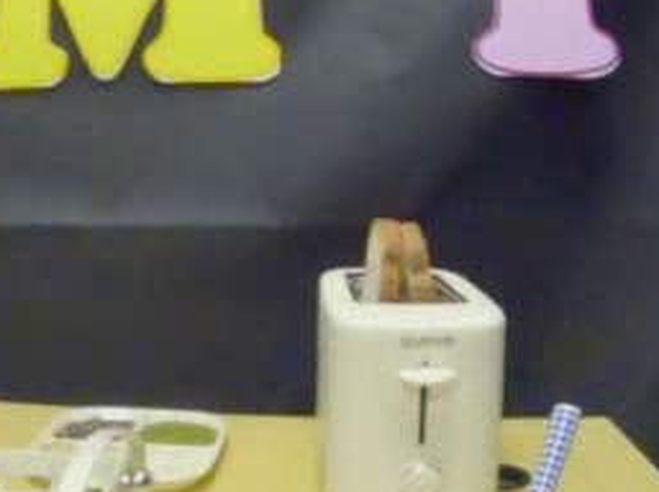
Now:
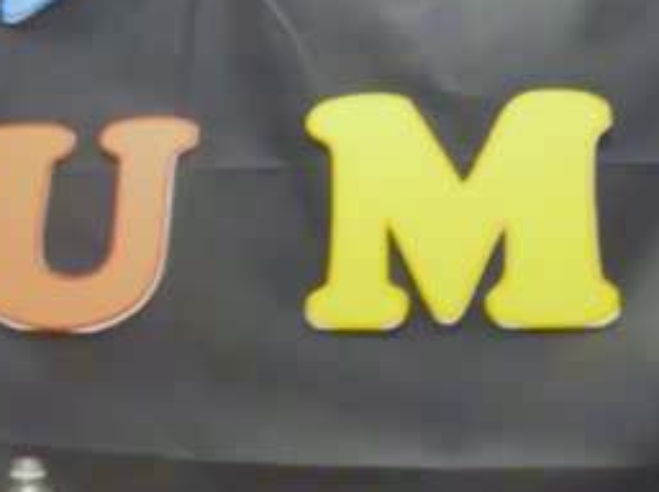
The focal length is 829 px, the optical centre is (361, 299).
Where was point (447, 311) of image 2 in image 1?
[105, 67]
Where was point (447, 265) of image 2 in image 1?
[106, 21]
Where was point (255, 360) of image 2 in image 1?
out of view
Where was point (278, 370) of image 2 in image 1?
out of view
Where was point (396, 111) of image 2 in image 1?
out of view
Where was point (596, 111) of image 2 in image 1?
out of view
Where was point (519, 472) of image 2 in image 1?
[161, 235]
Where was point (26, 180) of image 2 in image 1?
out of view
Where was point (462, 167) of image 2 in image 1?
out of view
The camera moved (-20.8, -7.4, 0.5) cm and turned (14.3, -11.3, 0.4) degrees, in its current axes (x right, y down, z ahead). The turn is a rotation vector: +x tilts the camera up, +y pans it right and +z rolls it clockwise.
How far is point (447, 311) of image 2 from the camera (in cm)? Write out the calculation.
Match in image 1: (105, 67)
Lens distortion: too large to triangulate
Depth ≈ 90.2 cm
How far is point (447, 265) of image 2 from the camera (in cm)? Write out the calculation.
Match in image 1: (106, 21)
Lens distortion: too large to triangulate
Depth ≈ 91.2 cm
